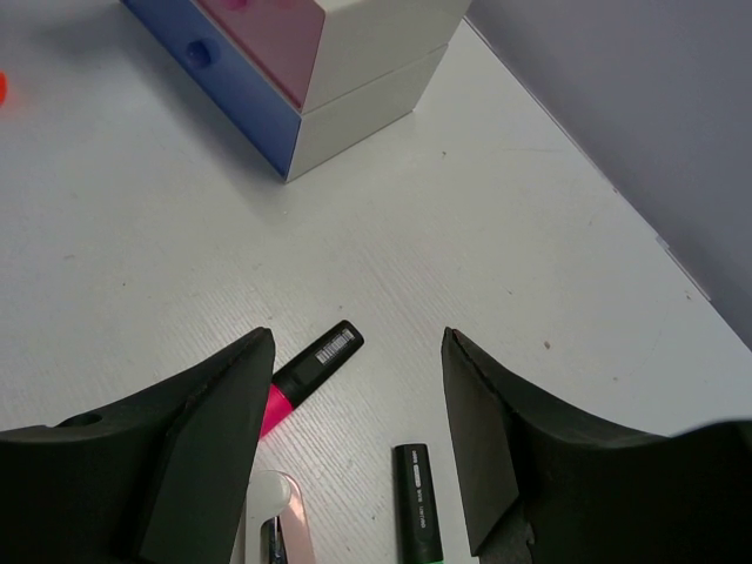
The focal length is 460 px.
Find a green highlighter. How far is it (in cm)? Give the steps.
Location: (418, 534)
Opposite edges: (397, 506), (435, 502)
Apparent size = √((435 − 397)² + (506 − 502)²) = 38 px
Real size ≈ 2.5 cm
Depth = focal length × real size / apparent size = 460 × 2.5 / 38 = 30.3 cm
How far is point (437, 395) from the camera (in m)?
0.352
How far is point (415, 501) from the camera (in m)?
0.303
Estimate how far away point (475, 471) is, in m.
0.102
